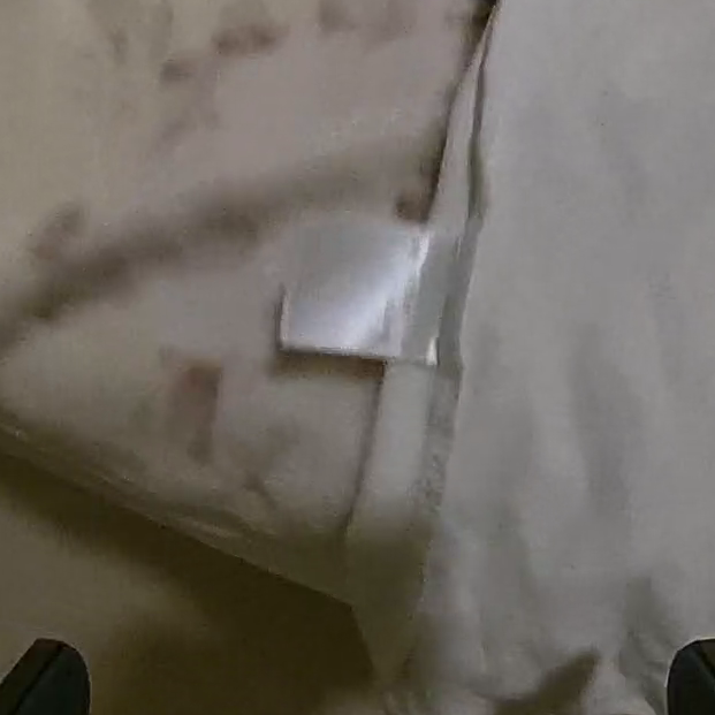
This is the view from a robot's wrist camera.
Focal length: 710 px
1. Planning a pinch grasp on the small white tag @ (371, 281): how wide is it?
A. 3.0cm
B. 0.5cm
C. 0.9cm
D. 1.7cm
A
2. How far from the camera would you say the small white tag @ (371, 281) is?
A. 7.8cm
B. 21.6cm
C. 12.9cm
C
